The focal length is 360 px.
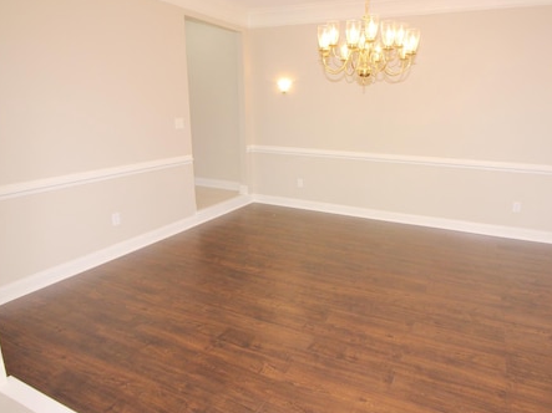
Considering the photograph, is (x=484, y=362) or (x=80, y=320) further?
(x=80, y=320)

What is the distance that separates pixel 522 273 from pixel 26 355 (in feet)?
13.0

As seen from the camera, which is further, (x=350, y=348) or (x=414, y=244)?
(x=414, y=244)

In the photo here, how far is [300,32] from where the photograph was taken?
190 inches

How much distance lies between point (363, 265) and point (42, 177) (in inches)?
115

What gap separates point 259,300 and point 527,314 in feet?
6.92

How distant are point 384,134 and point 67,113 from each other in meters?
3.43

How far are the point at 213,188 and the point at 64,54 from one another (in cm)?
338

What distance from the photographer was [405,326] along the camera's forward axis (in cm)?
254

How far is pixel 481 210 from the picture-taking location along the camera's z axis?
415cm

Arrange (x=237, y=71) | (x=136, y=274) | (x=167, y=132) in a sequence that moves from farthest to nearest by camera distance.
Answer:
(x=237, y=71), (x=167, y=132), (x=136, y=274)

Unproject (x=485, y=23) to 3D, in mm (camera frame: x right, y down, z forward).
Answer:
(2343, -2057, 3658)

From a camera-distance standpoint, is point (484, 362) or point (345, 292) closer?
point (484, 362)

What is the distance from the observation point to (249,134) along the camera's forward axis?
5.64m

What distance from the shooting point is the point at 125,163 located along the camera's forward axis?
155 inches

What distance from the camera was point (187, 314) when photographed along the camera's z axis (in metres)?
2.87

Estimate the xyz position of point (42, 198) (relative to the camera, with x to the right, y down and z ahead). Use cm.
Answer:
(-191, -8, 332)

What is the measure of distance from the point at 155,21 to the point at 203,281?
275cm

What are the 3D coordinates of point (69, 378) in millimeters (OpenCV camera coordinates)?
(-1158, 982, 2297)

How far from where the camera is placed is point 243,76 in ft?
17.4

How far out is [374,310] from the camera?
9.07 feet

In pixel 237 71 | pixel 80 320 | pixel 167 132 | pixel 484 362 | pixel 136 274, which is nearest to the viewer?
pixel 484 362

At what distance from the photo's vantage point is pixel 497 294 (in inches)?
113
